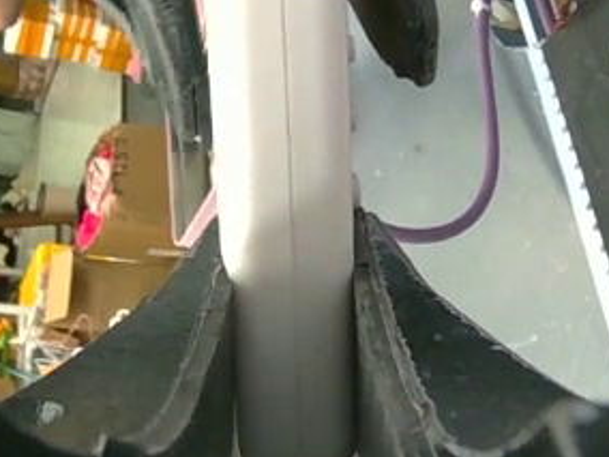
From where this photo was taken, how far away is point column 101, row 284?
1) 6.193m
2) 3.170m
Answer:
2) 3.170m
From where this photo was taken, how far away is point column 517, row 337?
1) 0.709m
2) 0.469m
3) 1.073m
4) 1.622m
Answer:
2) 0.469m
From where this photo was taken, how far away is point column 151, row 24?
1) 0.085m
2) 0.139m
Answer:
2) 0.139m
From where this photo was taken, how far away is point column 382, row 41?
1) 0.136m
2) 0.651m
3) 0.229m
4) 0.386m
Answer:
1) 0.136m
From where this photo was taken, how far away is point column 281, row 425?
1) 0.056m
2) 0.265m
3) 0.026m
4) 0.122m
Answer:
4) 0.122m
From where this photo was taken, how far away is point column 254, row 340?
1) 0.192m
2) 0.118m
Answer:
2) 0.118m
